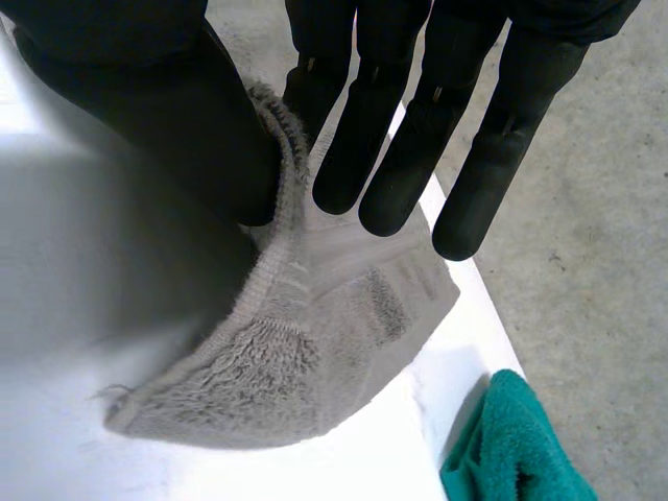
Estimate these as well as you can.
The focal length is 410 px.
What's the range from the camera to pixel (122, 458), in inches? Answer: I'd estimate 4.9 in.
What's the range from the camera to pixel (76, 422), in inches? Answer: I'd estimate 4.6 in.
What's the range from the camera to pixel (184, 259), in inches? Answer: I'd estimate 6.8 in.
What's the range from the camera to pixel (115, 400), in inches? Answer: I'd estimate 5.1 in.
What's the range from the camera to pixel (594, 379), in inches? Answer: I'd estimate 23.2 in.
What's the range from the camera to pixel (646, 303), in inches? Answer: I'd estimate 21.5 in.
